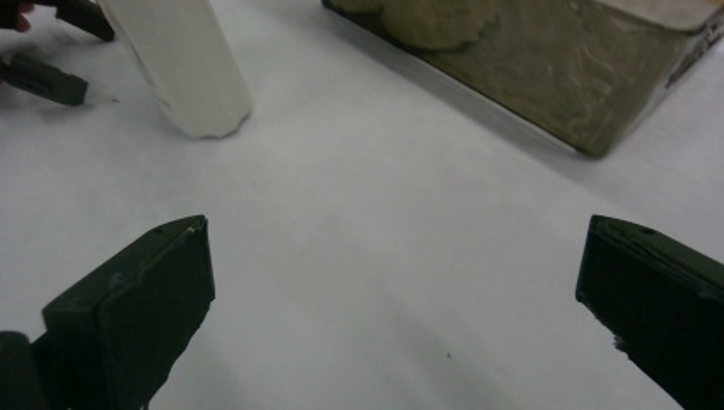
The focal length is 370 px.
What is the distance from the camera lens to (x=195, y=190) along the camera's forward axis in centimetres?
21.6

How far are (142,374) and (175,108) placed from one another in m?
0.19

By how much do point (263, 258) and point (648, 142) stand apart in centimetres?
22.4

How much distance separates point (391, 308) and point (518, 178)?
10.1cm

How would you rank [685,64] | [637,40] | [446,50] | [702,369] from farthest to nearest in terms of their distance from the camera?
[446,50], [685,64], [637,40], [702,369]

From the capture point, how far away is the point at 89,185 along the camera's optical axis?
0.739 ft

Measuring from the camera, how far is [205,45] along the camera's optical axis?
7.89 inches

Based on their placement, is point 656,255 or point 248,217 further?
point 248,217

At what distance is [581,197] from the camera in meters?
0.19

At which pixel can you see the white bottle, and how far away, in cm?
(183, 70), 20.2 cm

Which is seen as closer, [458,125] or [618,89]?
[618,89]

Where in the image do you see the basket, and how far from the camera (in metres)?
(548,70), 0.191 metres

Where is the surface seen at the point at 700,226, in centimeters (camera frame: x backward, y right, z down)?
(-18.0, 16.7, 1.0)

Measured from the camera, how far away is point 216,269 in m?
0.19

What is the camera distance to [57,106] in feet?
0.89

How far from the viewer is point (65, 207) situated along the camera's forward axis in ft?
0.71

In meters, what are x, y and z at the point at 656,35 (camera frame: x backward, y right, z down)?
(-0.146, 0.118, -0.068)

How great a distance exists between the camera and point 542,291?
168 mm
